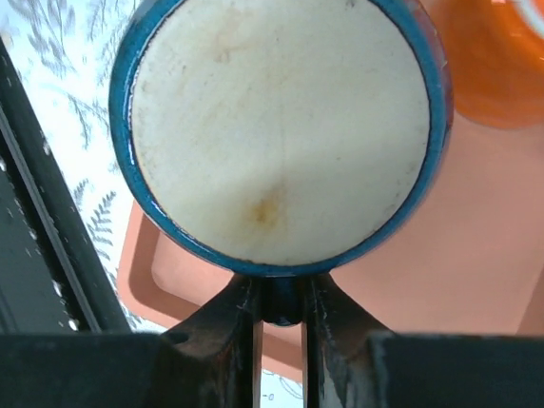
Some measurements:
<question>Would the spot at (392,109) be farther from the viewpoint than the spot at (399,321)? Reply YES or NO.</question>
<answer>NO</answer>
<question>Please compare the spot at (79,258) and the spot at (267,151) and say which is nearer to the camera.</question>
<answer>the spot at (267,151)</answer>
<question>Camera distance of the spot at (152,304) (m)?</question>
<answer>0.227 m</answer>
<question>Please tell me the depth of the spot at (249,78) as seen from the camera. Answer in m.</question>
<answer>0.082 m</answer>
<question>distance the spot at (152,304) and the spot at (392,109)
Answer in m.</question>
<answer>0.185 m</answer>
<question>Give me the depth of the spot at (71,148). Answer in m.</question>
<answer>0.264 m</answer>
